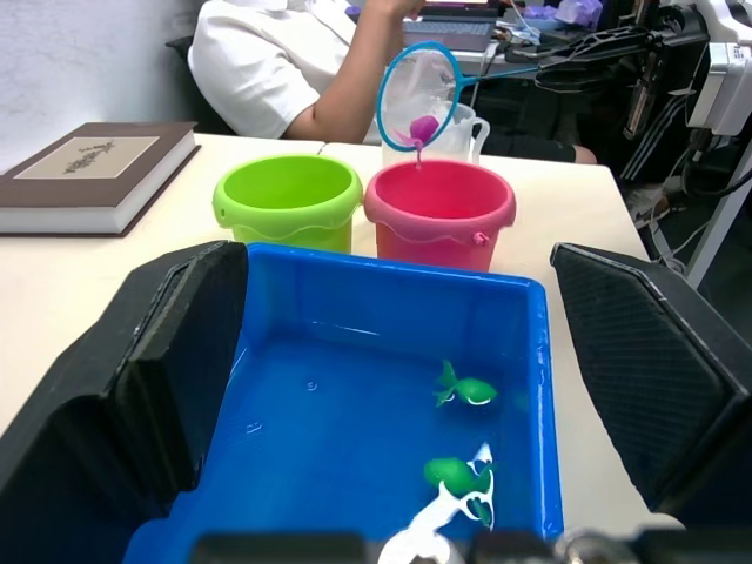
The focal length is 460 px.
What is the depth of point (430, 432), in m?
0.275
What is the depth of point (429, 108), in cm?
39.6
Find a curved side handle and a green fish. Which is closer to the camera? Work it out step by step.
Curved side handle: at (478, 122), depth ≈ 49.1 cm
Green fish: at (461, 481), depth ≈ 23.4 cm
Compare the depths: 23.4 < 49.1
Answer: green fish
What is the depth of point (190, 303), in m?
0.066
